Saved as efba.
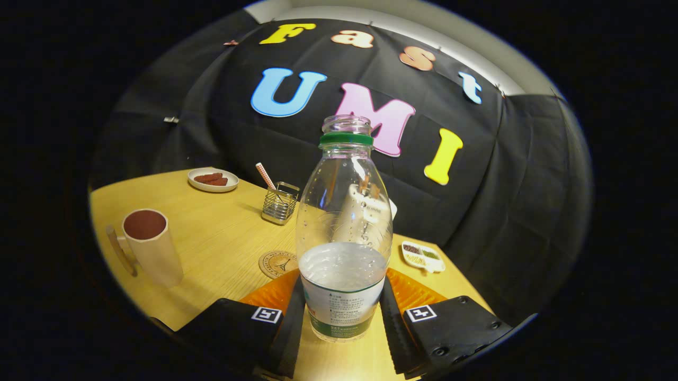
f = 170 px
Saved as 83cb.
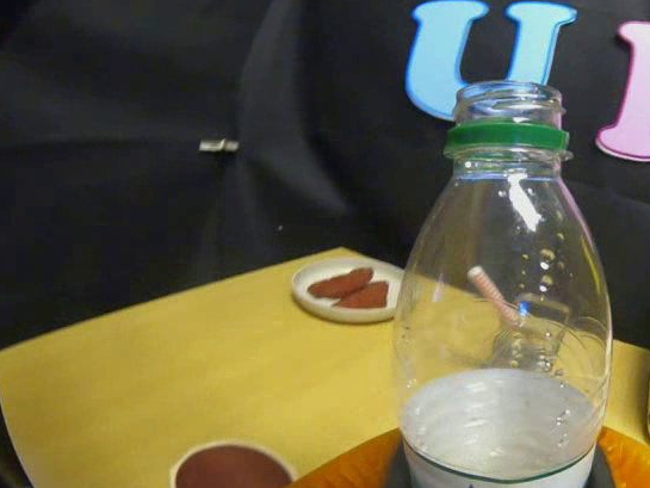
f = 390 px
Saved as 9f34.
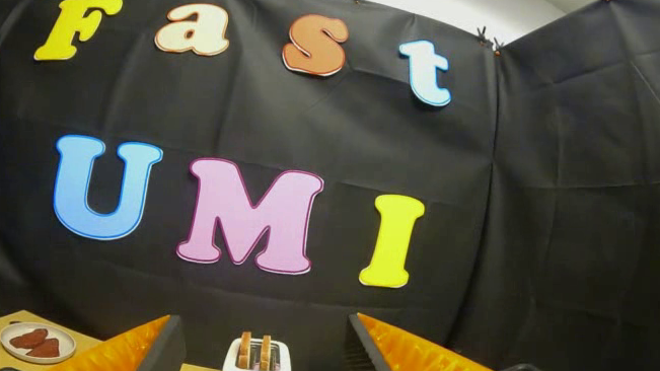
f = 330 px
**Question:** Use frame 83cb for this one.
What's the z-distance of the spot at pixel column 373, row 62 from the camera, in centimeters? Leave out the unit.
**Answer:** 76.3

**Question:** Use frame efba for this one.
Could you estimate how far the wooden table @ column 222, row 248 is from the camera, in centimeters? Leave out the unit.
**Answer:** 24.7

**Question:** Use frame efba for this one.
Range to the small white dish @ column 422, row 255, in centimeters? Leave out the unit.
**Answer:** 45.4

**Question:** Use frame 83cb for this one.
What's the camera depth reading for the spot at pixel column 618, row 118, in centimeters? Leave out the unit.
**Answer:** 45.3

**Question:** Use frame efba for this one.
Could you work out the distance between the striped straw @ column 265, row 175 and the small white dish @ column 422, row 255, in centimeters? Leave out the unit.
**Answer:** 49.6

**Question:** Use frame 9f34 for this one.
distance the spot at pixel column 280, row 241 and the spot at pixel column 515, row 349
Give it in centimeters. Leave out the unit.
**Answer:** 77.2

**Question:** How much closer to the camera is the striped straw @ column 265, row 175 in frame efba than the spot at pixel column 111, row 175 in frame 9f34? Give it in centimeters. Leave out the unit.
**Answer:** 36.2

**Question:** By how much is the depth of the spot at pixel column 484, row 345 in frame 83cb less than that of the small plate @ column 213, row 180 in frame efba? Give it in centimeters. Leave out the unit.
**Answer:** 41.3

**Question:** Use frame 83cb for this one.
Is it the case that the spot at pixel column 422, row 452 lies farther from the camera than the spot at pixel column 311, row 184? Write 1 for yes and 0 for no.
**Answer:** 0

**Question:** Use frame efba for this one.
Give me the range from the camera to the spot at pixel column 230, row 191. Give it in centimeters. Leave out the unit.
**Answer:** 51.4

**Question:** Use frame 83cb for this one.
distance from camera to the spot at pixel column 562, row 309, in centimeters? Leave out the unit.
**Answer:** 7.8

